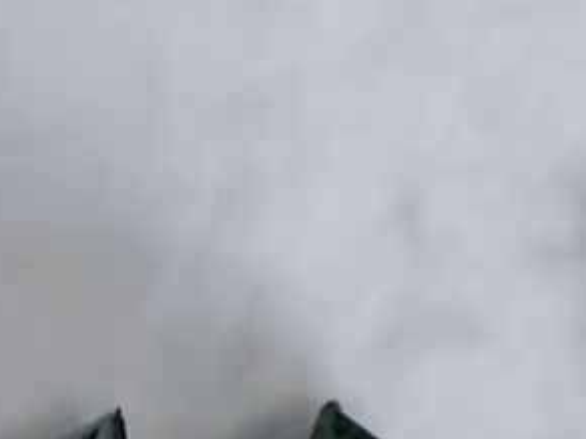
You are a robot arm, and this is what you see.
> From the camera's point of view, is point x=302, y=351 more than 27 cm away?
no
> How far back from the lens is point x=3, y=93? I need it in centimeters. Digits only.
13
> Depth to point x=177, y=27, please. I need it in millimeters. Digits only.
130
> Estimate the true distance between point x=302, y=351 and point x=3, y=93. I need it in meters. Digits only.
0.06
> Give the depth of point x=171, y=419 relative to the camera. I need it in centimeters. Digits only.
13
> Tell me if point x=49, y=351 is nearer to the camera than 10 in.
yes
